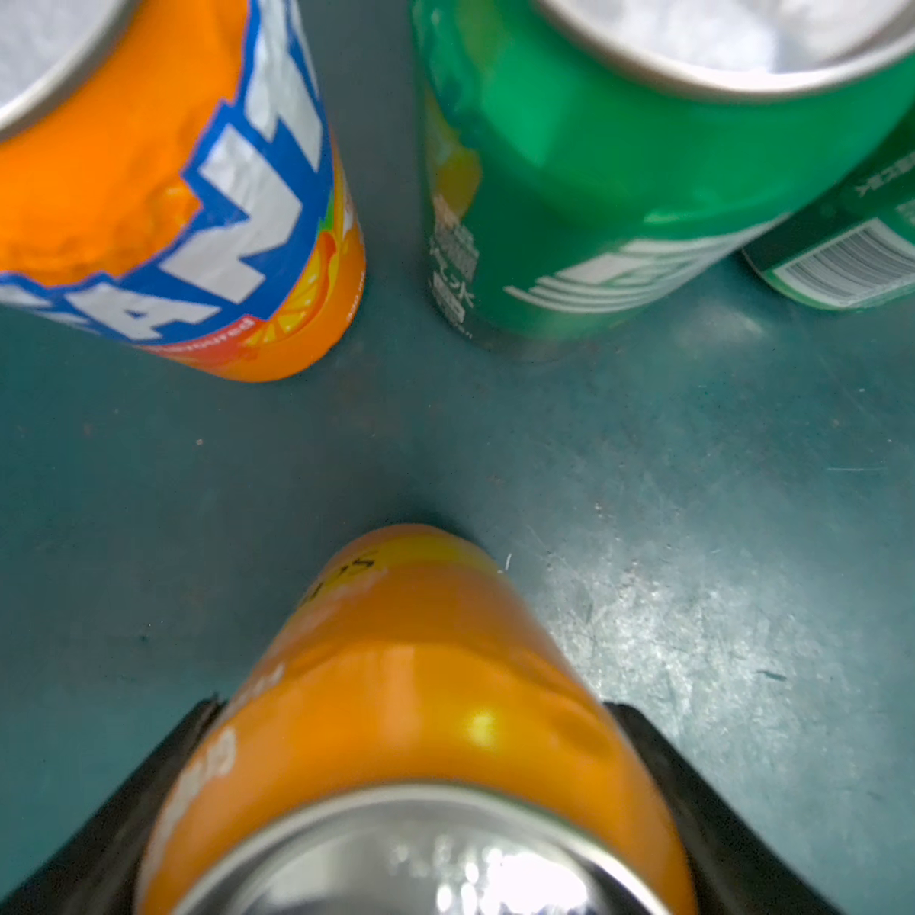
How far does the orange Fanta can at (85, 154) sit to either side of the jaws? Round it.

Best guess: 3cm to the left.

